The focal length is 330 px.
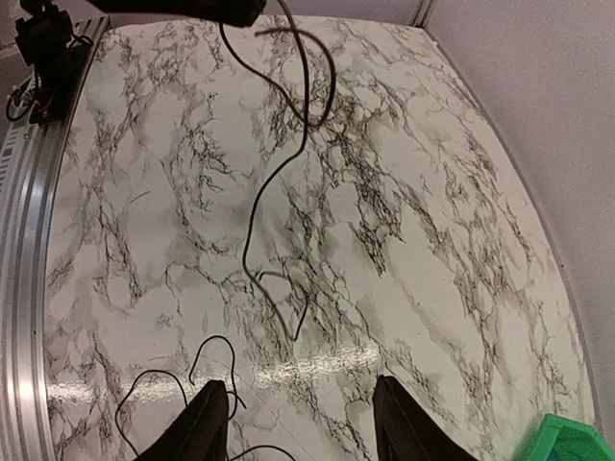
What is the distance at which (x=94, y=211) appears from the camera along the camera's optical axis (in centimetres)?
34.1

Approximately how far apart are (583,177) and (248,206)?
497 mm

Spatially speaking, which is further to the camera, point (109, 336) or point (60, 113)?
point (60, 113)

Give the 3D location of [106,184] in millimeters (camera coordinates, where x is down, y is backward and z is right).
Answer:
(-53, -358, -237)

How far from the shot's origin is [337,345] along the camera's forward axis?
0.322 metres

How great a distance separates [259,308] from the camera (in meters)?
0.326

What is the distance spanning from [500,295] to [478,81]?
44.4 centimetres

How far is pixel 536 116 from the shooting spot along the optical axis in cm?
44.6

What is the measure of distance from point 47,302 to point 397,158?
1.566ft

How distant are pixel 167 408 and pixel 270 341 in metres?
0.123

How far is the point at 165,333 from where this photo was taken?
29.9 centimetres

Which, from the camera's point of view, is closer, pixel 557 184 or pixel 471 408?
pixel 471 408

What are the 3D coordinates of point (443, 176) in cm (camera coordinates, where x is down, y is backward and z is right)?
(-7.5, -44.5, 20.8)

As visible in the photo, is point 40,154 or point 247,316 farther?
point 40,154

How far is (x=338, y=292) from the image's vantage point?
1.137ft

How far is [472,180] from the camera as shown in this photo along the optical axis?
1.488 feet

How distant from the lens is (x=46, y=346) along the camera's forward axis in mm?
265
